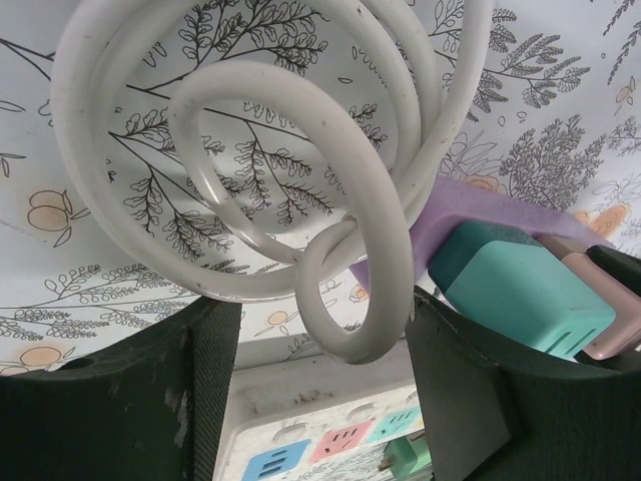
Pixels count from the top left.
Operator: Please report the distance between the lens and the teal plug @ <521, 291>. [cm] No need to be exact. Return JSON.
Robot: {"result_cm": 11}
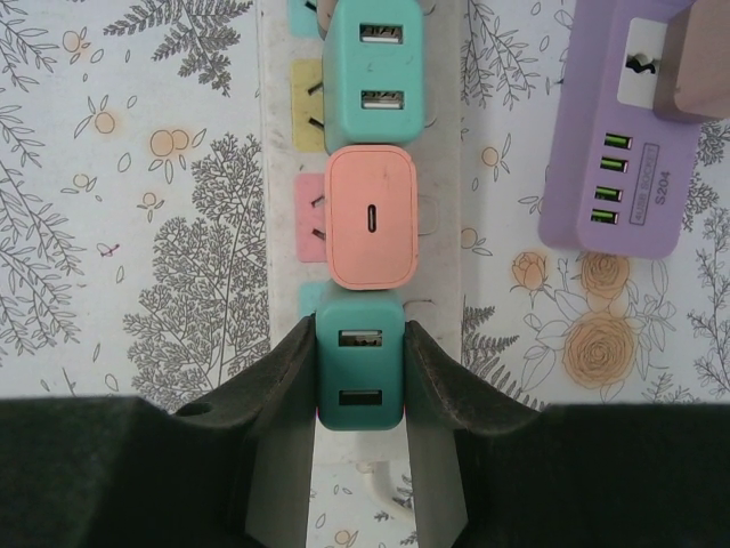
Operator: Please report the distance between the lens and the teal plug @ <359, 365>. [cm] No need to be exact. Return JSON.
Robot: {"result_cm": 13}
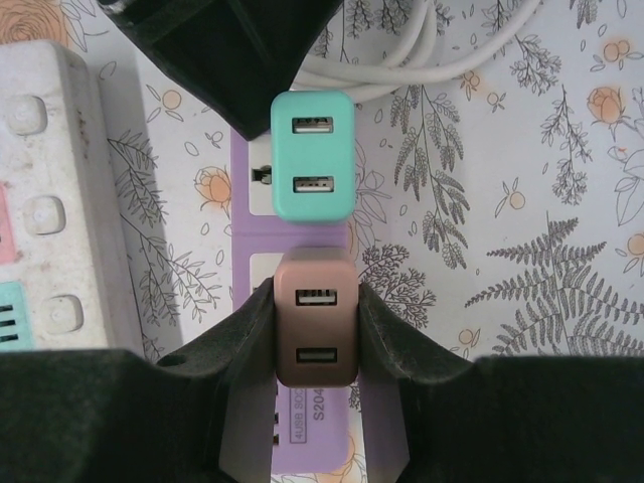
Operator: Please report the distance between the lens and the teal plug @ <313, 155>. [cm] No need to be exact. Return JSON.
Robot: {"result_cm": 12}
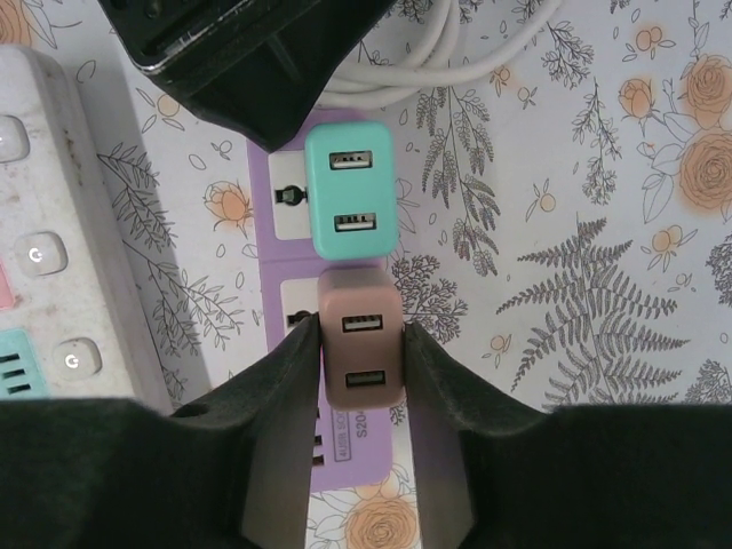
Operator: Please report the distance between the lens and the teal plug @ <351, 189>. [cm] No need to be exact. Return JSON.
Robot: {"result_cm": 13}
